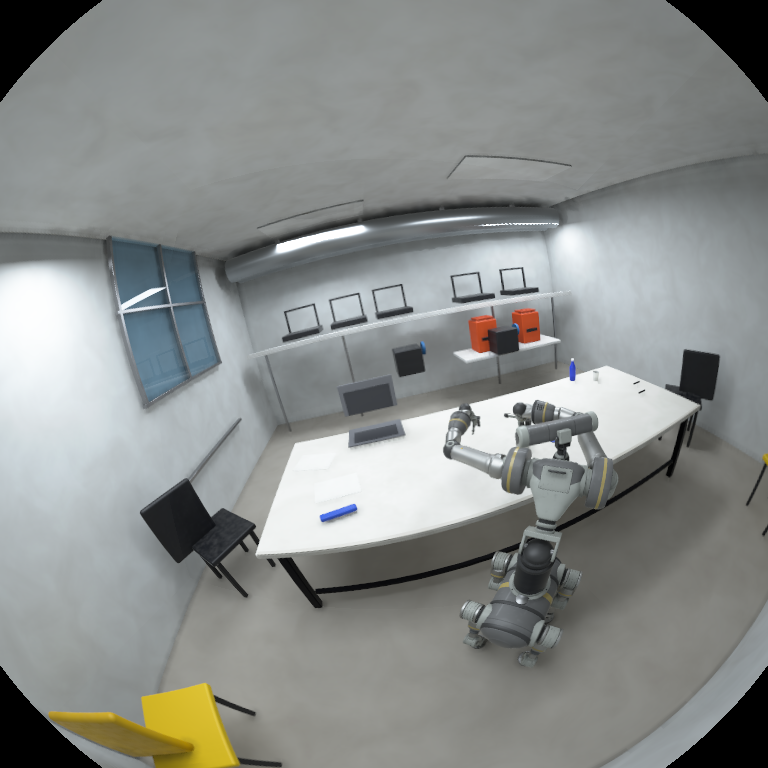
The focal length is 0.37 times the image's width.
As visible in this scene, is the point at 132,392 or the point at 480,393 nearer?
the point at 132,392

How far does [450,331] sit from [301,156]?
369.7 cm

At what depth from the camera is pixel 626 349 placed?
3133 millimetres

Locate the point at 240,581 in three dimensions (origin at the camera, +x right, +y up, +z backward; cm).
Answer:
(-119.6, -164.6, -178.5)

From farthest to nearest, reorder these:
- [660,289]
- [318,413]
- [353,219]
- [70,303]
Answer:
1. [318,413]
2. [353,219]
3. [660,289]
4. [70,303]

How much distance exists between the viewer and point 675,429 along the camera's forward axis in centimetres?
209.5

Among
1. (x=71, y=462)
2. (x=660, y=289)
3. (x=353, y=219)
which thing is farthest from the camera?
(x=353, y=219)

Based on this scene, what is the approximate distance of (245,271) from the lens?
3.462 metres

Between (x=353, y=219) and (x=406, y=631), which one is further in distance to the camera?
(x=353, y=219)

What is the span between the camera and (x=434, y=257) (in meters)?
4.339

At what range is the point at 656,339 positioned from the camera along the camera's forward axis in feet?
8.230

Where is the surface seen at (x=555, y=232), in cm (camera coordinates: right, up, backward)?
(304.7, 269.2, -397.0)

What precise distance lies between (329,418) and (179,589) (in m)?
3.571

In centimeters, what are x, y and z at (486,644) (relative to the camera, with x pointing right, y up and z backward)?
(58.6, -149.0, -108.5)

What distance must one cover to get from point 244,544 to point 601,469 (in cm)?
268.7

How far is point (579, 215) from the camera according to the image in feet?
10.576

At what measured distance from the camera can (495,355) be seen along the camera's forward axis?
3.670 meters

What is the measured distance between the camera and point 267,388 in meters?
4.748

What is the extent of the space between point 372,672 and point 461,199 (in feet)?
16.366

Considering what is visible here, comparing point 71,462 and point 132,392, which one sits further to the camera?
point 132,392

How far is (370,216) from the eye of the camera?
3666 millimetres

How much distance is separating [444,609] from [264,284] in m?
4.773

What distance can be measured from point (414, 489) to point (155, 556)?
2.050 meters
